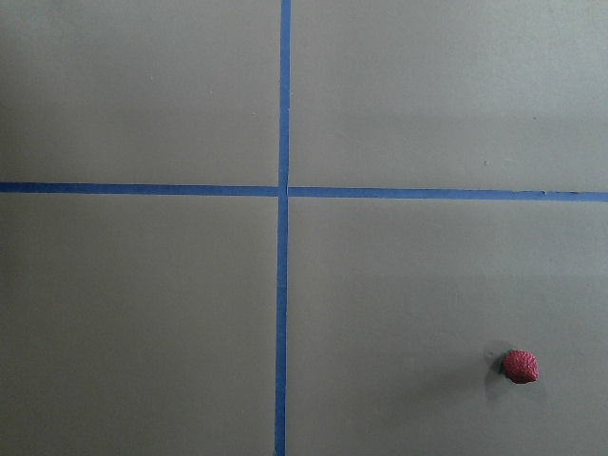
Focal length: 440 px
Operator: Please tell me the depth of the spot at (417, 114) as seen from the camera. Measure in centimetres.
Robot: About 45.3 cm from the camera.
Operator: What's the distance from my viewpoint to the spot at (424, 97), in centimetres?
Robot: Looks like 45.4 cm.
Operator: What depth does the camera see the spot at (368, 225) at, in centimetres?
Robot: The spot at (368, 225) sits about 44.2 cm away.
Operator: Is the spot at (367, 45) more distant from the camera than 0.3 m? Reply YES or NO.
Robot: YES
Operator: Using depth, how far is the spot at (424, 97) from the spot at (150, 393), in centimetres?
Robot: 39.9 cm or so.
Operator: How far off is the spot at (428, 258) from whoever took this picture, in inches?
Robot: It's roughly 17.4 in from the lens.
